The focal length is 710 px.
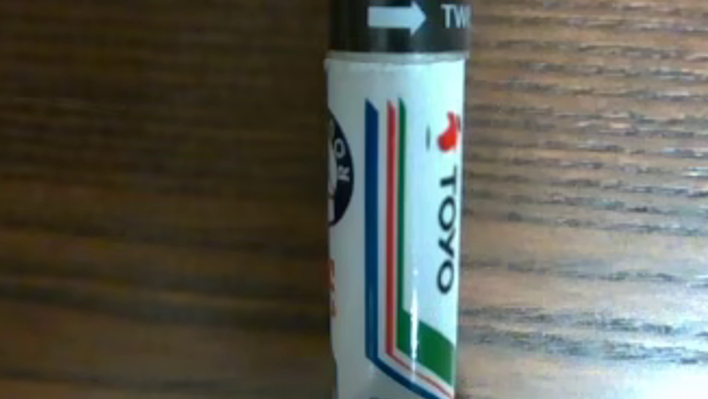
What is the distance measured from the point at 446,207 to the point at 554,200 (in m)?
0.02

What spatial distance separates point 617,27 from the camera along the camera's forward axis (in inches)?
3.26

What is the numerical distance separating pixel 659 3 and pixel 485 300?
0.140ft

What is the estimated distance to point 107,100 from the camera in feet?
0.29

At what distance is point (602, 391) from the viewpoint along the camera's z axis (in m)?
0.09

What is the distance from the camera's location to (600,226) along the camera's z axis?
0.09m

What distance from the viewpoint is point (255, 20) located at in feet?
0.28

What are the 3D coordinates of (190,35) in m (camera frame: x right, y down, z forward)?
(-0.020, -0.020, 0.087)

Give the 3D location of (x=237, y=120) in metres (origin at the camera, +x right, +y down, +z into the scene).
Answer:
(-0.014, -0.010, 0.089)

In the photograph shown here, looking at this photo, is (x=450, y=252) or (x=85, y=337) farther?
(x=85, y=337)

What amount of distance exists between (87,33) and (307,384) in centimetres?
5.3

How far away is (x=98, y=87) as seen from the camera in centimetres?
9.0

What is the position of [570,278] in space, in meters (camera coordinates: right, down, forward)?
(0.028, 0.010, 0.090)

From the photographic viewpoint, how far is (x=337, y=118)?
0.243ft

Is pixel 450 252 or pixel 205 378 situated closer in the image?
pixel 450 252

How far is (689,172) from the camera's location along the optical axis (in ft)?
0.28

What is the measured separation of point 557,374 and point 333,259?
0.04 m

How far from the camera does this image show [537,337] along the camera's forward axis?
9.3cm

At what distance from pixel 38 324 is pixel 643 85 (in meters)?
0.09
